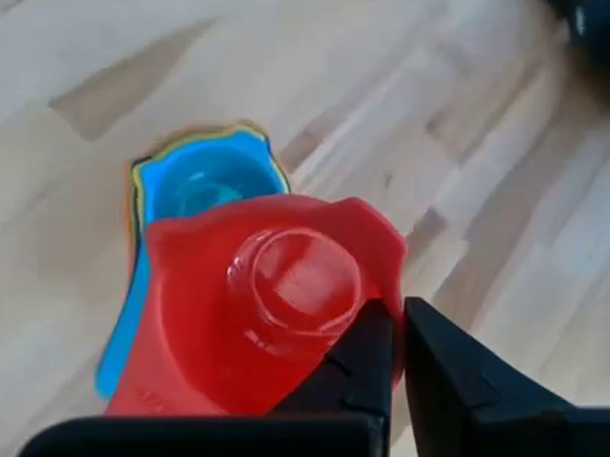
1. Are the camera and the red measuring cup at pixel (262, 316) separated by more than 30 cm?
no
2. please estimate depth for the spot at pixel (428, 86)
around 34.6 cm
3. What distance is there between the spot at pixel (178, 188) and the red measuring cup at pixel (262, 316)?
around 13.2 cm
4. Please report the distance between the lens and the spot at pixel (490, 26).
around 36.9 cm
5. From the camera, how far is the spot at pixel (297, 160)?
around 31.3 cm
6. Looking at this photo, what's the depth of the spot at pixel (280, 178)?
around 24.1 cm
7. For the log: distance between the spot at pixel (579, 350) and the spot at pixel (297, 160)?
around 27.5 cm
